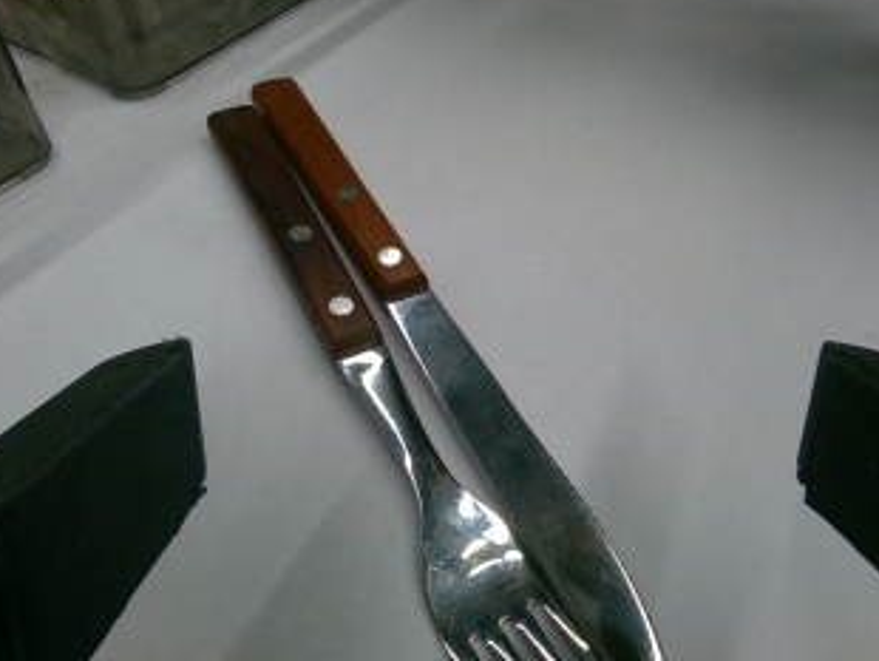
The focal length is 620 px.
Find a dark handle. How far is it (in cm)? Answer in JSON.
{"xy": [333, 304], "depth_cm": 14.6}
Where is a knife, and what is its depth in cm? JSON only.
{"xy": [557, 526], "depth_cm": 12.2}
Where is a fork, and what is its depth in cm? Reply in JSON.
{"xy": [500, 622], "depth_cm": 11.3}
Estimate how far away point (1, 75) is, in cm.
15.8
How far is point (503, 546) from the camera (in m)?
0.122
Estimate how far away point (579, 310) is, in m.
0.165
